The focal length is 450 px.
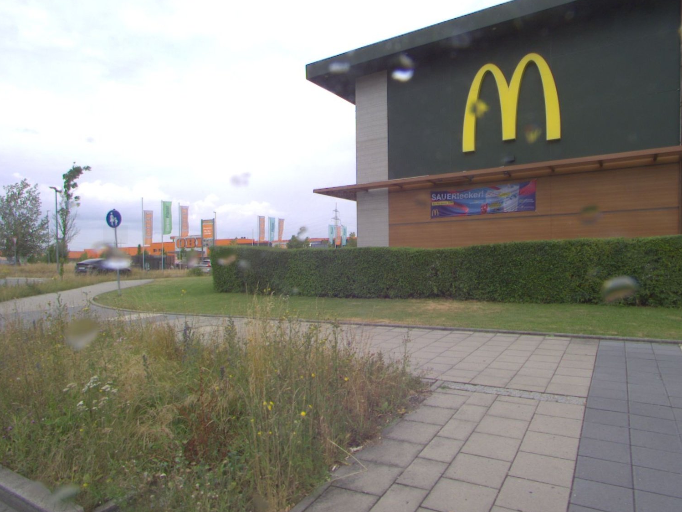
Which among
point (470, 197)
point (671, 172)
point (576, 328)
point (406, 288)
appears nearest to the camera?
point (576, 328)

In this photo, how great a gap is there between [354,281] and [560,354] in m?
7.79

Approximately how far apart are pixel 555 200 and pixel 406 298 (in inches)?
283

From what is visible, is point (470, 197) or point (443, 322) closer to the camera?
point (443, 322)

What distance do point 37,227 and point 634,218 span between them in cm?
6319

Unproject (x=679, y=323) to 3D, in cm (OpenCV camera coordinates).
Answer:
(552, 106, 717)

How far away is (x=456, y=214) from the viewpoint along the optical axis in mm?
17346

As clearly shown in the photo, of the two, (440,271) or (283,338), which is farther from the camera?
(440,271)

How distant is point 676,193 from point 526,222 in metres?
4.37

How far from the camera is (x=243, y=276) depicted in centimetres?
1615

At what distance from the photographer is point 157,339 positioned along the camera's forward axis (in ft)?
18.7

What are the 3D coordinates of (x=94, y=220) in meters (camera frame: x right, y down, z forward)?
(-8.28, -1.13, 15.20)

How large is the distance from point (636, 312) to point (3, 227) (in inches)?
2688

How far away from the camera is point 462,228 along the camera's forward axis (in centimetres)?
1720

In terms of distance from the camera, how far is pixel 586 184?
14882 mm

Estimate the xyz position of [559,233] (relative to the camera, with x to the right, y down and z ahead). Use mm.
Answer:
(7527, -747, 15335)

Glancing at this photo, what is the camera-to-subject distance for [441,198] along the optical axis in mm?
17673

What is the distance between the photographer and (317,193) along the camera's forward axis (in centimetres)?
2000

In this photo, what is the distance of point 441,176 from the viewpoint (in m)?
16.6

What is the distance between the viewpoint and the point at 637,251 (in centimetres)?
898

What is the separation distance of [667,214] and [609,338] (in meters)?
10.1

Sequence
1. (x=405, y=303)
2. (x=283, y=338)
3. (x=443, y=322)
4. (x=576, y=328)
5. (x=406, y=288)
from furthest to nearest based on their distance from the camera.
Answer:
(x=406, y=288), (x=405, y=303), (x=443, y=322), (x=576, y=328), (x=283, y=338)

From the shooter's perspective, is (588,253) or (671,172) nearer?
(588,253)
